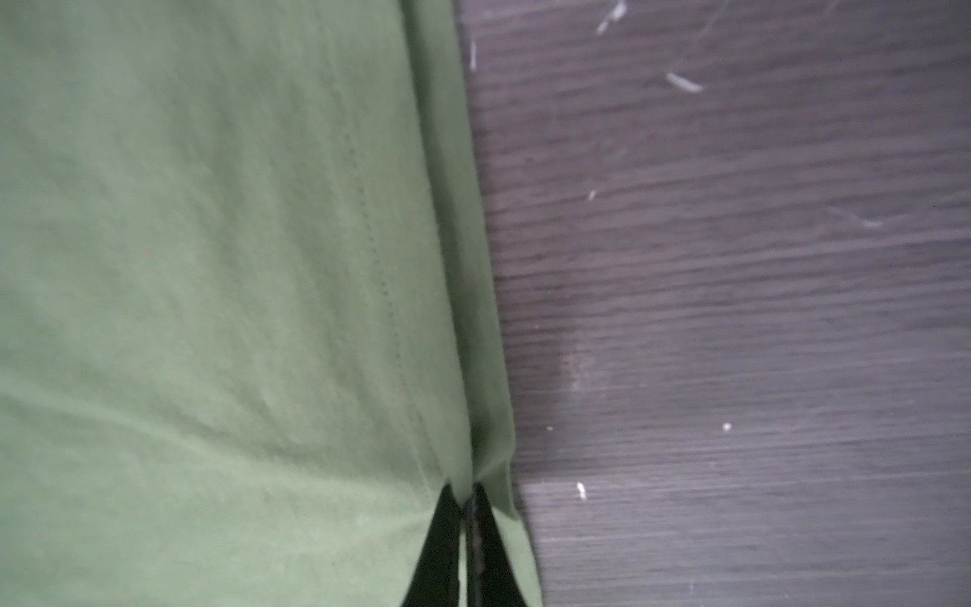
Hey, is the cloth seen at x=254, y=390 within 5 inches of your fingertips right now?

yep

